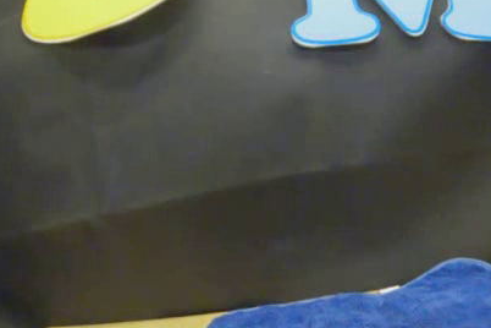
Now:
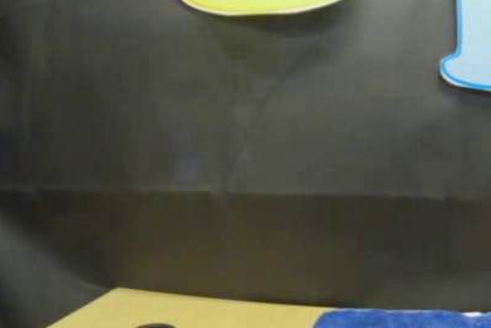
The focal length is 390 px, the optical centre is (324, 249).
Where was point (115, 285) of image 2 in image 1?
[44, 326]
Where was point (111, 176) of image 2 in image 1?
[8, 221]
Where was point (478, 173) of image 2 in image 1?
[358, 135]
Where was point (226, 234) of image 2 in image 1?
[118, 255]
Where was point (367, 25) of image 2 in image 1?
[210, 12]
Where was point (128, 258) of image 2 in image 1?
[48, 298]
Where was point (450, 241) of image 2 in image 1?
[347, 216]
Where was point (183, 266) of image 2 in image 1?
[92, 294]
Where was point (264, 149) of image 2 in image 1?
[129, 163]
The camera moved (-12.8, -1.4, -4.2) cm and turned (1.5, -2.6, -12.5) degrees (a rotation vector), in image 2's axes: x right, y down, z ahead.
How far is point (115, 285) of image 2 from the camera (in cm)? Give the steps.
Same point in image 1: (44, 326)
Lens distortion: too large to triangulate
Depth by eye: about 60.3 cm
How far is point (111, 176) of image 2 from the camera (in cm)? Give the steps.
Same point in image 1: (8, 221)
Lens distortion: too large to triangulate
Depth by eye: about 53.8 cm
